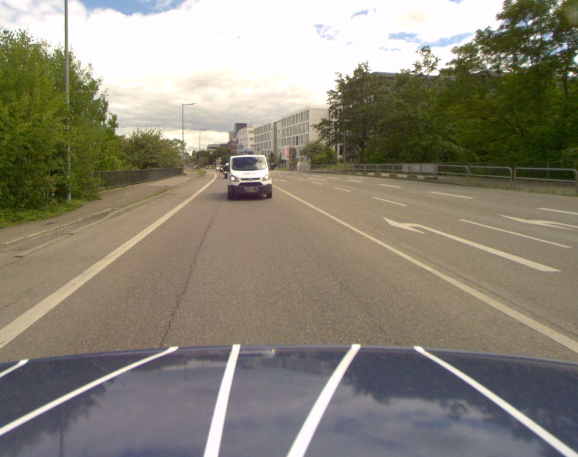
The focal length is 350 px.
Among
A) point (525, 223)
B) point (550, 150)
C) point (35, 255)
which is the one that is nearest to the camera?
point (35, 255)

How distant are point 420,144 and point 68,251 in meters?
41.2

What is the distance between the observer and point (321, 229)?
9.28 meters

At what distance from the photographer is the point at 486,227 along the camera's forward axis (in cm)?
949

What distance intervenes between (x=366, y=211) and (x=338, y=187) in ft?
32.6

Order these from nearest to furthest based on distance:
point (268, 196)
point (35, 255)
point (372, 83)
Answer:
point (35, 255), point (268, 196), point (372, 83)

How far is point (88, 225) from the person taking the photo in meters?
9.46

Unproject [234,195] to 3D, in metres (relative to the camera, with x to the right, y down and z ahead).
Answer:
(-2.40, -1.42, 14.90)

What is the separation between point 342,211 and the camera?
39.9 feet

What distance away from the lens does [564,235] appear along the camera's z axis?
28.4ft

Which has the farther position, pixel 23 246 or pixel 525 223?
pixel 525 223

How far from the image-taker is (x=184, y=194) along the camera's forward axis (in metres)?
19.0

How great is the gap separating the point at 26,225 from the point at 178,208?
510 cm

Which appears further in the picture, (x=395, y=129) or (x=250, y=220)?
(x=395, y=129)

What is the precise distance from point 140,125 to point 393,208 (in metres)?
42.1

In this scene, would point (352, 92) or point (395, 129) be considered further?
point (395, 129)

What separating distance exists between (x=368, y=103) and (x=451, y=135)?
11.9 m

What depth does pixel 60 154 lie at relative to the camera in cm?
1138

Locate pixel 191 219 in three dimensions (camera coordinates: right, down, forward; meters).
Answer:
(-3.13, -0.29, 10.89)

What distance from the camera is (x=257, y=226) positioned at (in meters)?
9.50

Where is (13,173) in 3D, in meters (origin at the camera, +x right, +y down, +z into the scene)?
(-8.50, -1.60, 9.65)

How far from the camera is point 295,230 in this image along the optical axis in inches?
358

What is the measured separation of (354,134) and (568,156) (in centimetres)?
3938
